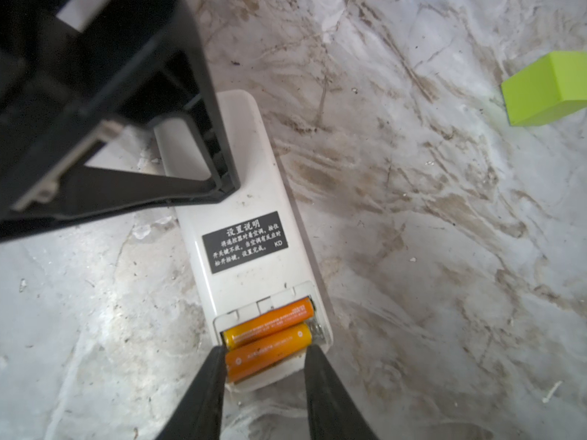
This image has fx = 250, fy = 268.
- Suppose a pointer is wrongly resting on the green cube at [552, 87] instead of the remote control. To fix it, should it slide right or left in the picture?
= left
- In a coordinate system for this image where y increases upward, would the green cube at [552, 87] get a higher y value than the remote control?
= yes
- Which would survive longer if the image were gradually cropped from the left: the remote control or the green cube at [552, 87]?
= the green cube
- Sorting by position in the frame with the highest in the image listed first, which of the remote control or the green cube at [552, 87] comes first?
= the green cube
